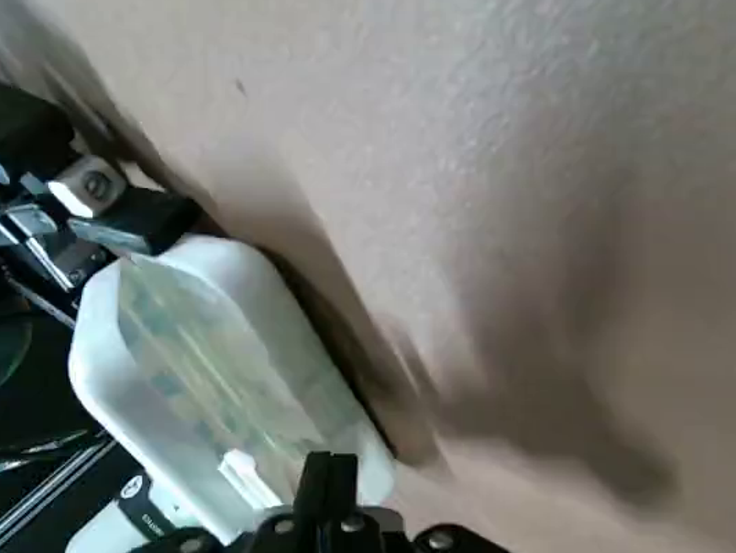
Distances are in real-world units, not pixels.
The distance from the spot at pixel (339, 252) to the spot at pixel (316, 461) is 5.9 cm.
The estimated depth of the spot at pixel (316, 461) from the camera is 14.1 cm.
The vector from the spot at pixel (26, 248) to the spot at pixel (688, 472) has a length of 21.5 cm.
